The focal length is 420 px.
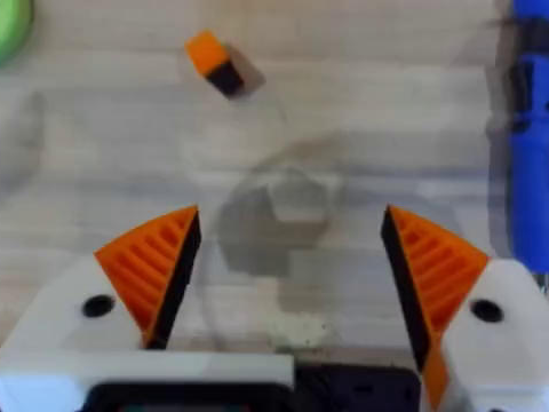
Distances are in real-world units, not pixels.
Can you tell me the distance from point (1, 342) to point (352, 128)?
13.46 inches

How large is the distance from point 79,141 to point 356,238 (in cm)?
23.4

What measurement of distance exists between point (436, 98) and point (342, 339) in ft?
0.676

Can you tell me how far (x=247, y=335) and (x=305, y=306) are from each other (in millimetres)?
55

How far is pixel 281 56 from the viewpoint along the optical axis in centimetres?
32.2

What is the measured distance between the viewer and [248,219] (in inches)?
13.26

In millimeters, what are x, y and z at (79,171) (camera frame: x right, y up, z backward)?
(-157, 28, -338)

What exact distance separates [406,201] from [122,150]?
0.229 m

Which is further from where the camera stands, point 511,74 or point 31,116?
point 31,116

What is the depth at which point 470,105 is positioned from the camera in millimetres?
320

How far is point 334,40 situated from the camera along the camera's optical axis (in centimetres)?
31.9

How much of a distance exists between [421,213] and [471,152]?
61 mm

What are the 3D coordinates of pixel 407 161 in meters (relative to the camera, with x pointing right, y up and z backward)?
(0.105, 0.035, -0.327)

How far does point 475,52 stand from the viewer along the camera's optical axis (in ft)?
1.036

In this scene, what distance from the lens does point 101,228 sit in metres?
0.343

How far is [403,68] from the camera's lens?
319 mm

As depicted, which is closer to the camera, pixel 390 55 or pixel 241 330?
pixel 390 55

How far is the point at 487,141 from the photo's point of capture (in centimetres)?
32.3

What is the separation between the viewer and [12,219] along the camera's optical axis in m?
0.345

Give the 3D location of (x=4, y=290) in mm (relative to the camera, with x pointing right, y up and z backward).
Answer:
(-225, -70, -352)
